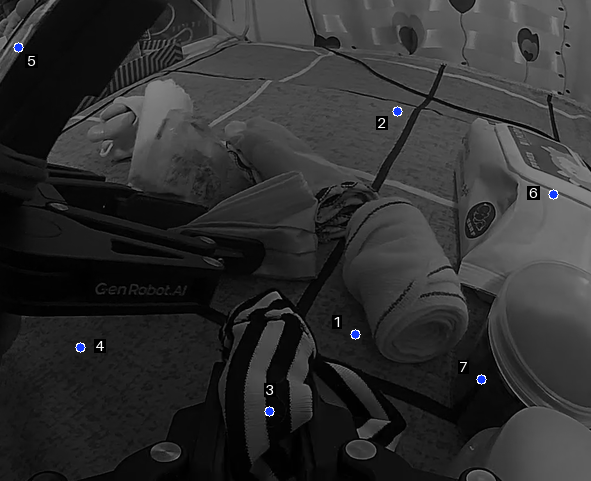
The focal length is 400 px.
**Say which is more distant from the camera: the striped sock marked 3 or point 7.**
point 7

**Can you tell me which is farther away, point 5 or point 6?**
point 6

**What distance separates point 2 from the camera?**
35.7 cm

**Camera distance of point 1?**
17.0 cm

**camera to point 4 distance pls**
15.7 cm

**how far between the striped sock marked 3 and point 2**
33.6 cm

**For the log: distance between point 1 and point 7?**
6.0 cm

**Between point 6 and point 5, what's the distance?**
21.4 cm

